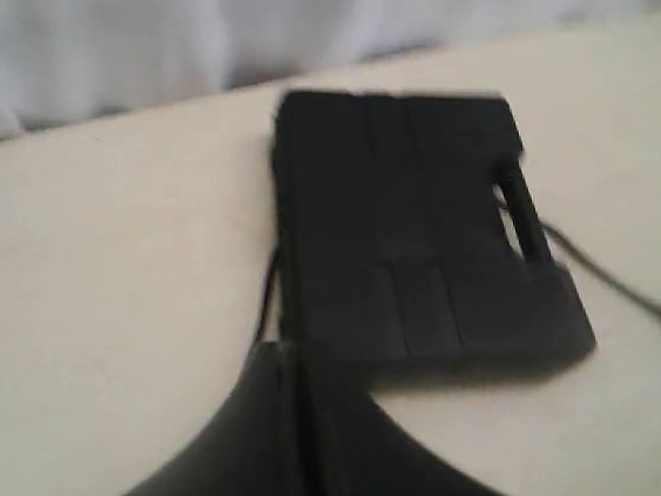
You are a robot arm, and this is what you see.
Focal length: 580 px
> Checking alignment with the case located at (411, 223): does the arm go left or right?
right
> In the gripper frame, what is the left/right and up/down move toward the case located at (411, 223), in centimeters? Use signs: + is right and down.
8.8, 5.7
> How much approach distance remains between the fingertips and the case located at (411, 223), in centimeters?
31.1
